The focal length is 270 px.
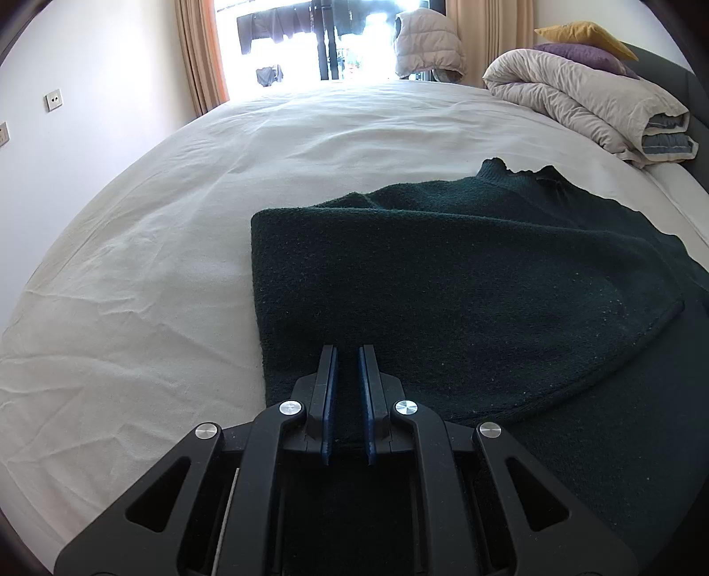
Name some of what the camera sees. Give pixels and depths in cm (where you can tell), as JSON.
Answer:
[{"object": "white bed sheet", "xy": [154, 275], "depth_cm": 16.3}, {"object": "rolled beige duvet", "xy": [589, 101]}, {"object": "dark green knit sweater", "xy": [465, 284], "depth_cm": 13.1}]

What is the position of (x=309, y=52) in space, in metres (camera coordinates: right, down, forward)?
(-0.468, -2.736, 2.337)

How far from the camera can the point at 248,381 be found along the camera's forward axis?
0.112 m

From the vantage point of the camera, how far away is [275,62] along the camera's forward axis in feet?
8.217

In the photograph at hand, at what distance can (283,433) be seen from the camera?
0.217 ft

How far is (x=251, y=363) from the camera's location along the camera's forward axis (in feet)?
0.387

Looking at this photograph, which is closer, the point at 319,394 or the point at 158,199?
the point at 319,394

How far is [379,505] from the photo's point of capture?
0.231 ft

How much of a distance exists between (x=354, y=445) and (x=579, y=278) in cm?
16.6

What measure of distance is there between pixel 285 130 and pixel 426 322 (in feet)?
1.282

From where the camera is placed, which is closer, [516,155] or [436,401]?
[436,401]

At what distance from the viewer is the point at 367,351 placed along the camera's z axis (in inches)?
4.16

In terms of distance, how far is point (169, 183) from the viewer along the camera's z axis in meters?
0.276

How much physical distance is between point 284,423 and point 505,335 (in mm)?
101

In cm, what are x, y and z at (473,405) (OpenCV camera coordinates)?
(4.9, 4.7, 9.3)

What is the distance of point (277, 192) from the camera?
22.5 cm

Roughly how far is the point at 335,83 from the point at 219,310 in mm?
1217

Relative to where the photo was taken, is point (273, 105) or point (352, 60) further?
point (352, 60)
